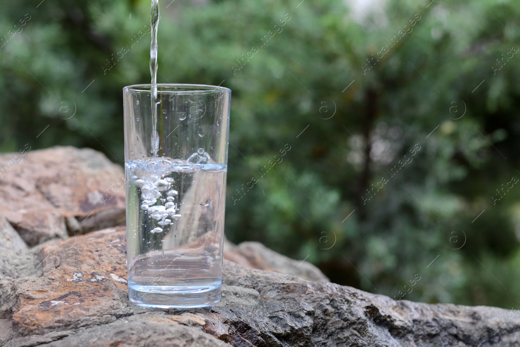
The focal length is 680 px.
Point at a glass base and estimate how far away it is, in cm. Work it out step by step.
Position in the image: (174, 296)
Endpoints: (128, 296), (220, 297)
Apparent size = √((220 - 128)² + (297 - 296)²) = 92 px
Real size ≈ 5.8 cm
Distance = focal length × real size / apparent size = 680 × 5.8 / 92 = 42.9 cm
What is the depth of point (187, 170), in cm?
42.8
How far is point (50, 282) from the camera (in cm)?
45.2
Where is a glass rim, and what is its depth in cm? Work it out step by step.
Position in the image: (175, 85)
Endpoints: (123, 87), (230, 89)
Apparent size = √((230 - 123)² + (89 - 87)²) = 107 px
Real size ≈ 6.8 cm
Distance = focal length × real size / apparent size = 680 × 6.8 / 107 = 43.2 cm
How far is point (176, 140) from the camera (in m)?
0.426
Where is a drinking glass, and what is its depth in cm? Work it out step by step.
Position in the image: (175, 192)
Endpoints: (174, 306), (177, 84)
Apparent size = √((177 - 174)² + (306 - 84)²) = 222 px
Real size ≈ 14.1 cm
Distance = focal length × real size / apparent size = 680 × 14.1 / 222 = 43.2 cm
